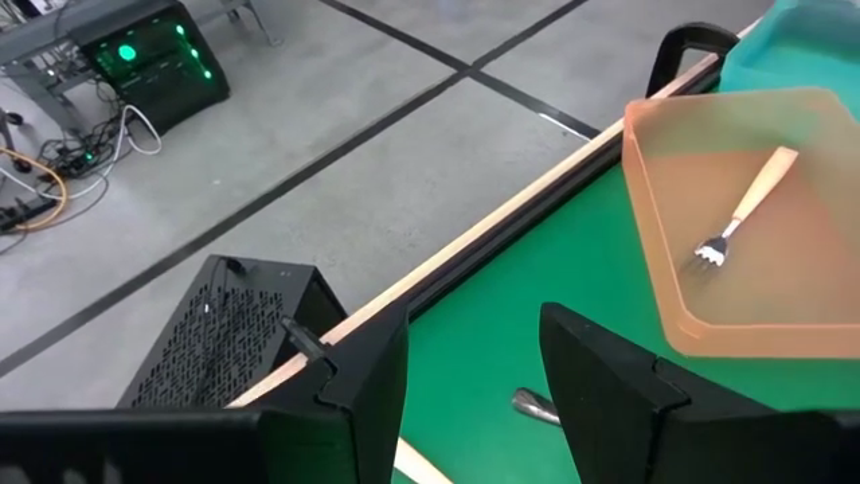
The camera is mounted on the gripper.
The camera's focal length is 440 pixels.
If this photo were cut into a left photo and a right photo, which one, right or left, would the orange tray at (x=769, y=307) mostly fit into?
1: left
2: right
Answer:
2: right
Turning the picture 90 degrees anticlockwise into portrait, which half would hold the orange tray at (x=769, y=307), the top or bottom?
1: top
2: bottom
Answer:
1: top
